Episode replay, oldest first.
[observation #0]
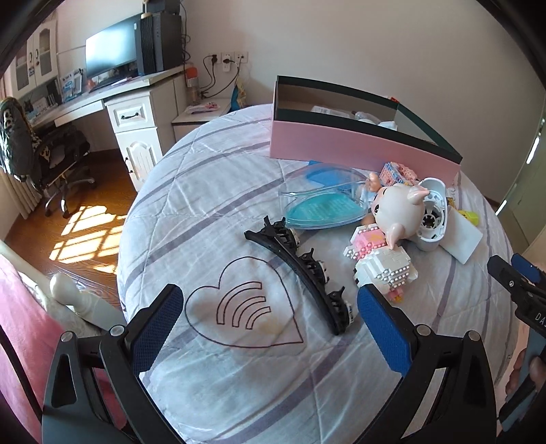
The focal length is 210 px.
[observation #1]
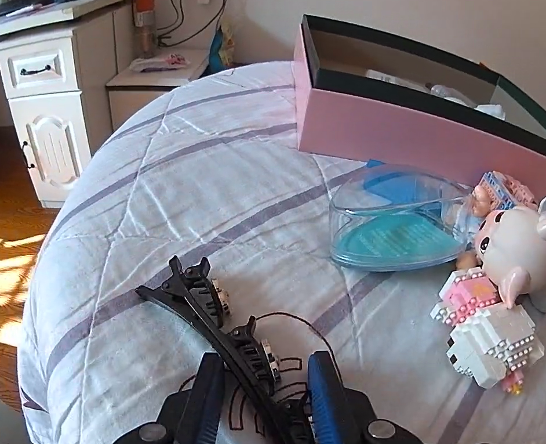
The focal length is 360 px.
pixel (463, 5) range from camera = 110.0 centimetres
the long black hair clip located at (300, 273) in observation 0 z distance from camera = 12.4 centimetres
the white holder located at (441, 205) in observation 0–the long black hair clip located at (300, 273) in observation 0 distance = 13.1 centimetres
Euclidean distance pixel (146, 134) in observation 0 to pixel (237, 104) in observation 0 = 55.2 centimetres
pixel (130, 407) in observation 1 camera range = 10.0 centimetres
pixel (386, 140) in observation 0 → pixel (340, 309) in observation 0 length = 19.5 centimetres
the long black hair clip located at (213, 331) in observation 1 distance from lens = 11.9 centimetres
